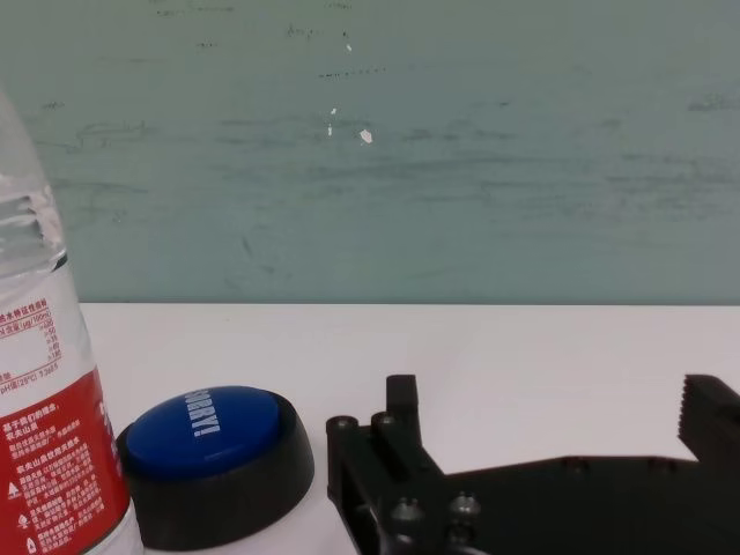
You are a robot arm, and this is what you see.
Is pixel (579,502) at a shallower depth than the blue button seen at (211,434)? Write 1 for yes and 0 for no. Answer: 1
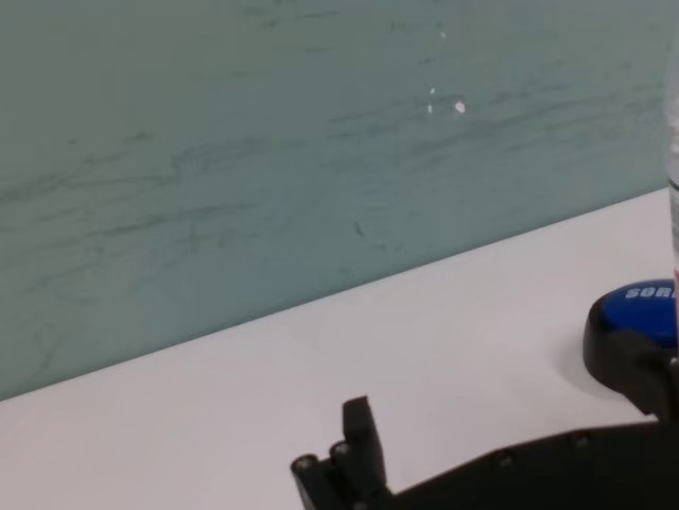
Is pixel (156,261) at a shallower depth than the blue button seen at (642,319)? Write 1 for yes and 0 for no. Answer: 0
